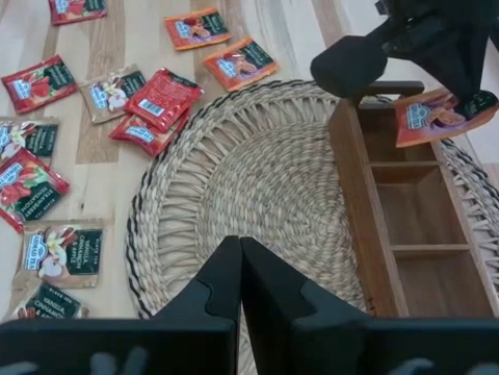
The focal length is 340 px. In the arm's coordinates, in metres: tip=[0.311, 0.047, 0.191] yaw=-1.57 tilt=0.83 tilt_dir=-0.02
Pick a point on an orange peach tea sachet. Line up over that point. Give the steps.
Orange peach tea sachet: pixel (241, 64)
Where the gripper would land: (215, 318)
Gap right in the image ≈ 0.035 m
Gap up in the image ≈ 0.300 m
Image right, in the arm's axes = (cos(yaw), sin(yaw)) = (cos(-1.57), sin(-1.57)) = (0.001, -1.000)
Image up, in the arm's axes = (-sin(yaw), cos(yaw)) = (1.000, 0.001)
Move = gap right * image right + gap up * image up = 0.035 * (0.001, -1.000) + 0.300 * (1.000, 0.001) = (0.300, -0.035) m
Goal = tip + move = (0.311, 0.047) + (0.300, -0.035) = (0.611, 0.012) m
Length of the move = sqrt(0.300^2 + (-0.035)^2) = 0.302 m
Lined up to begin with (within 0.02 m)? 0.302 >= 0.02, so no
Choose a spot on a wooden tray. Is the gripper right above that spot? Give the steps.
Wooden tray: pixel (424, 277)
Where the gripper would land: (215, 318)
Gap right in the image ≈ 0.186 m
Gap up in the image ≈ 0.033 m
Image right, in the arm's axes = (cos(yaw), sin(yaw)) = (cos(-1.57), sin(-1.57)) = (0.001, -1.000)
Image up, in the arm's axes = (-sin(yaw), cos(yaw)) = (1.000, 0.001)
Move = gap right * image right + gap up * image up = 0.186 * (0.001, -1.000) + 0.033 * (1.000, 0.001) = (0.033, -0.186) m
Goal = tip + move = (0.311, 0.047) + (0.033, -0.186) = (0.344, -0.139) m
Length of the move = sqrt(0.033^2 + (-0.186)^2) = 0.189 m
Lined up (within 0.02 m)? 0.189 >= 0.02, so no
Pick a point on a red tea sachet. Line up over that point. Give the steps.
Red tea sachet: pixel (43, 83)
Where the gripper would land: (215, 318)
Gap right in the image ≈ -0.206 m
Gap up in the image ≈ 0.262 m
Image right, in the arm's axes = (cos(yaw), sin(yaw)) = (cos(-1.57), sin(-1.57)) = (0.001, -1.000)
Image up, in the arm's axes = (-sin(yaw), cos(yaw)) = (1.000, 0.001)
Move = gap right * image right + gap up * image up = -0.206 * (0.001, -1.000) + 0.262 * (1.000, 0.001) = (0.262, 0.206) m
Goal = tip + move = (0.311, 0.047) + (0.262, 0.206) = (0.573, 0.253) m
Length of the move = sqrt(0.262^2 + 0.206^2) = 0.333 m
Lined up to begin with (within 0.02 m)? 0.333 >= 0.02, so no
